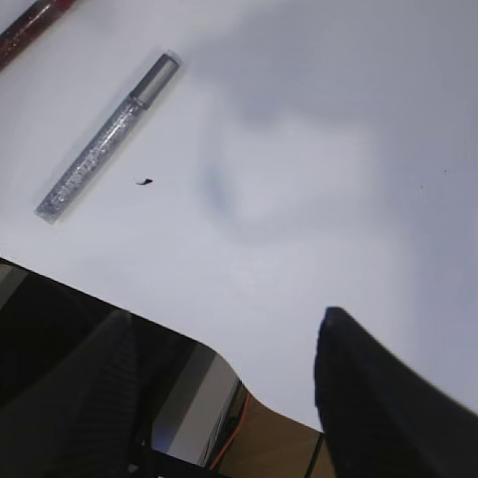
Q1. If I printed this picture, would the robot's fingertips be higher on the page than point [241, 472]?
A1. Yes.

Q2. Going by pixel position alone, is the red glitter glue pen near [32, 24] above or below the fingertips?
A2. The red glitter glue pen near [32, 24] appears above the fingertips in the camera image.

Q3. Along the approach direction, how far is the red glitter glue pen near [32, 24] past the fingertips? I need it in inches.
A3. 8.5 in along the approach axis.

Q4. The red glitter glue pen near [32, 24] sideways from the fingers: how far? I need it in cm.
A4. Around 10.8 cm left.

